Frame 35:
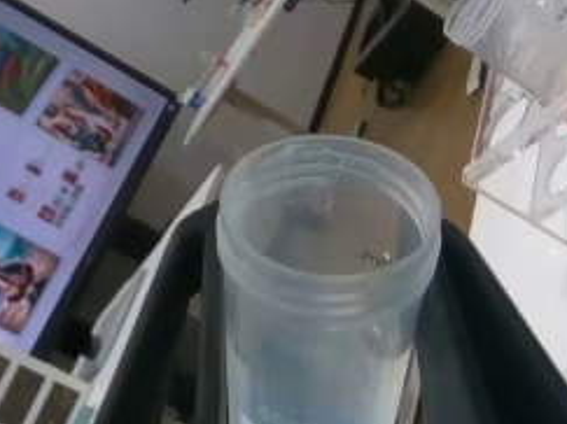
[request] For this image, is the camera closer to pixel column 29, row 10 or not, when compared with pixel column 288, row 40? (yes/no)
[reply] Yes
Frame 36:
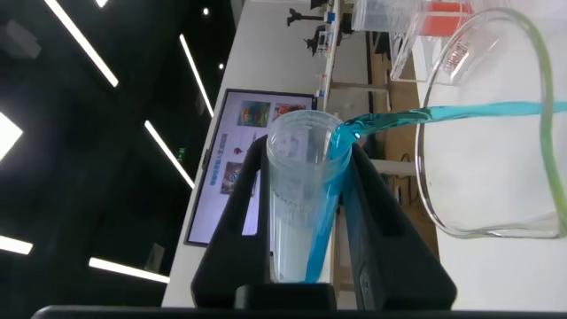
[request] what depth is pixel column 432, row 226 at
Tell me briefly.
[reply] Estimated at 1.85 m.
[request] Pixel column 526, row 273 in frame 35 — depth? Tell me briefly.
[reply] Estimated at 0.40 m.
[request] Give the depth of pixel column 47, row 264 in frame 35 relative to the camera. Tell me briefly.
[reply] Roughly 2.92 m from the viewpoint.
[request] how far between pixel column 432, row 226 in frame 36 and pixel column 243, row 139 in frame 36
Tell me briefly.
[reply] 2.08 m
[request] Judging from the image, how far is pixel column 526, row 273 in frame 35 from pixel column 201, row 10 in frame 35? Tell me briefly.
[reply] Straight line: 3.82 m.
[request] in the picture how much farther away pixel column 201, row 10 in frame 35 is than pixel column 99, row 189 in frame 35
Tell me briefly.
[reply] About 0.86 m.
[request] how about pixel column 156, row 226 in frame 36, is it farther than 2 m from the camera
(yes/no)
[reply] Yes
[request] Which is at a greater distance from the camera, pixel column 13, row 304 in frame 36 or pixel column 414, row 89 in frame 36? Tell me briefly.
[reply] Pixel column 13, row 304 in frame 36 is deeper.
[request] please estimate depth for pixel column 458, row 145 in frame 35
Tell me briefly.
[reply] 2.46 m, roughly.
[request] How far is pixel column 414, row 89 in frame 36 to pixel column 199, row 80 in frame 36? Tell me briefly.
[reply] ~3.31 m
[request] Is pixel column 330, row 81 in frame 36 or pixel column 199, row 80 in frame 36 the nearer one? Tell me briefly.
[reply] Pixel column 330, row 81 in frame 36 sits closer.
